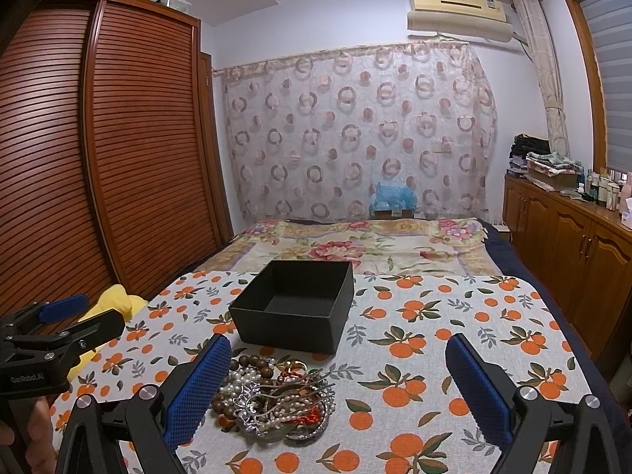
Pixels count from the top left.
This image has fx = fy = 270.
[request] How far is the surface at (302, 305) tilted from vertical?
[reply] Approx. 89°
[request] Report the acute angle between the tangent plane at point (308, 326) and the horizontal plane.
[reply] Approx. 90°
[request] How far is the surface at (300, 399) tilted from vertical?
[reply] Approx. 88°
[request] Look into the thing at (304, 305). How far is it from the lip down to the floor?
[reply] Approx. 2.2 inches
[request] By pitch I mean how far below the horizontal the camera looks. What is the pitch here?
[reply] Approx. 21°
